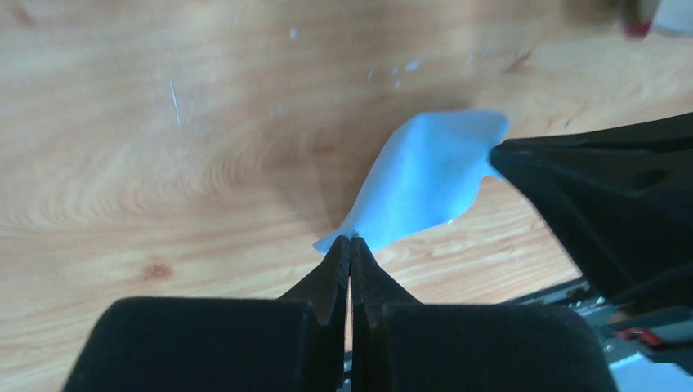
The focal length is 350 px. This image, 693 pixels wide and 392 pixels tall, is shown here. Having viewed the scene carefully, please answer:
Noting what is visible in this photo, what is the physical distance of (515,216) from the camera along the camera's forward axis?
277 mm

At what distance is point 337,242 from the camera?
0.13 meters

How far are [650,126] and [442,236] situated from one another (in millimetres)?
160

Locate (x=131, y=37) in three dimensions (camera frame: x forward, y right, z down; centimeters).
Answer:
(16.5, -10.5, -7.7)

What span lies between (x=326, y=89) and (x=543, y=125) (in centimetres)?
16.0

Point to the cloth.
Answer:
(425, 180)

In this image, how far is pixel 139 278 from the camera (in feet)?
0.70

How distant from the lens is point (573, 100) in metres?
0.25

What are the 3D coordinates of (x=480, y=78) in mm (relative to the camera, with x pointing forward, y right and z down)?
(222, 81, -76)

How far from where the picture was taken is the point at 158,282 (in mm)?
219

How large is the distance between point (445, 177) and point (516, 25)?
11.5cm

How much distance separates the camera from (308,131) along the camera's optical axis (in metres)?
0.21

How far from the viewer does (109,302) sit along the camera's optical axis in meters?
0.21

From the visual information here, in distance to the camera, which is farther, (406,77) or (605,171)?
(406,77)

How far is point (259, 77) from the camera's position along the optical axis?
188 mm

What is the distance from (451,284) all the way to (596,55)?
196 millimetres

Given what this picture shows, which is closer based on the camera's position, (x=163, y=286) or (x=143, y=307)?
(x=143, y=307)

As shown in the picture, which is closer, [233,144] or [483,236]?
[233,144]
